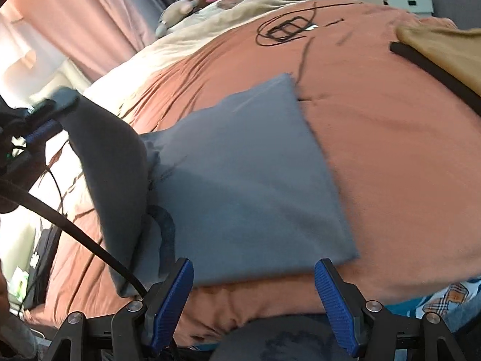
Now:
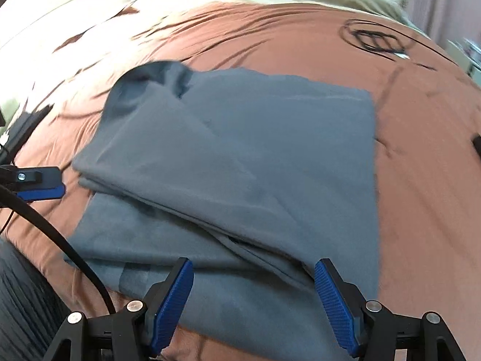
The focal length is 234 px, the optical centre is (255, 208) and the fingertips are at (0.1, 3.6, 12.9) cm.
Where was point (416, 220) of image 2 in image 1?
[355, 131]
